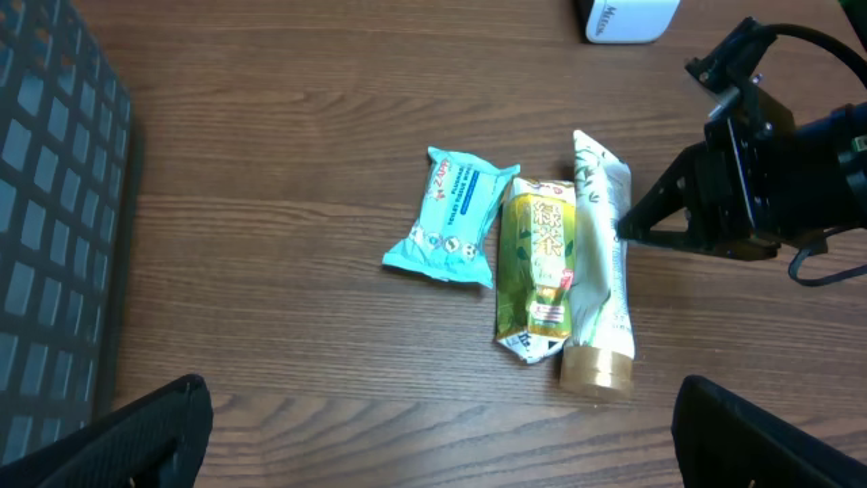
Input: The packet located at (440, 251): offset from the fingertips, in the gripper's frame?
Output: 0.2 inches right, then 3.3 inches down, then 9.2 inches forward.
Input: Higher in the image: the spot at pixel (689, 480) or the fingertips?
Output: The fingertips.
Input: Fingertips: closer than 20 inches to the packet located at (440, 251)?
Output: Yep.
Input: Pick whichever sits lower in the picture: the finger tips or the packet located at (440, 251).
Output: The finger tips.
